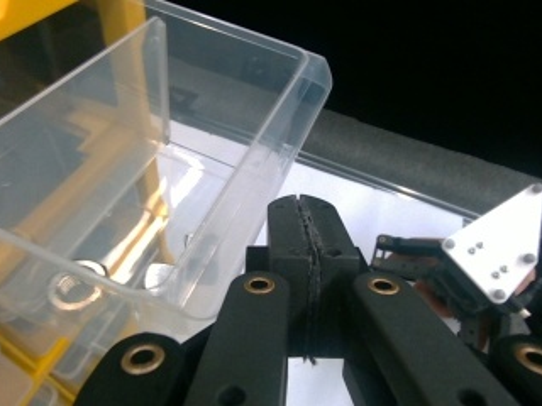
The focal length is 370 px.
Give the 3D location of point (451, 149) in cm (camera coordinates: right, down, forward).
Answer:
(71.3, -21.1, 146.0)

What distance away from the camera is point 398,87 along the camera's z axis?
4.313 ft

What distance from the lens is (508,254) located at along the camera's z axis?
10.14 inches

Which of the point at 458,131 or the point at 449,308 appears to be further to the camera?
the point at 458,131

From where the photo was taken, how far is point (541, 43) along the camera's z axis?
1.07 m

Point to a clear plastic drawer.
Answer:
(117, 159)

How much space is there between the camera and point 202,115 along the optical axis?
0.19 meters

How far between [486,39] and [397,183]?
54.1 cm

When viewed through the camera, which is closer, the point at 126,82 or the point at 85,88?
the point at 85,88

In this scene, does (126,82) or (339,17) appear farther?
(339,17)

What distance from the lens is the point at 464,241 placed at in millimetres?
267

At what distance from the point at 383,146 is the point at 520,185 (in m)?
0.57

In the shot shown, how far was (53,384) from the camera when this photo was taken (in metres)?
0.23

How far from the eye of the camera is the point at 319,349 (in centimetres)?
8.1

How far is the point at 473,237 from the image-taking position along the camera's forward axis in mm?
266

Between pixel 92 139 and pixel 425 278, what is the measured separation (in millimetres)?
285

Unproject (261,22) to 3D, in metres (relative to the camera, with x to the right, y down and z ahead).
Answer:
(-0.032, -0.610, 1.240)

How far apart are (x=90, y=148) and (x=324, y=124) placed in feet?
4.82
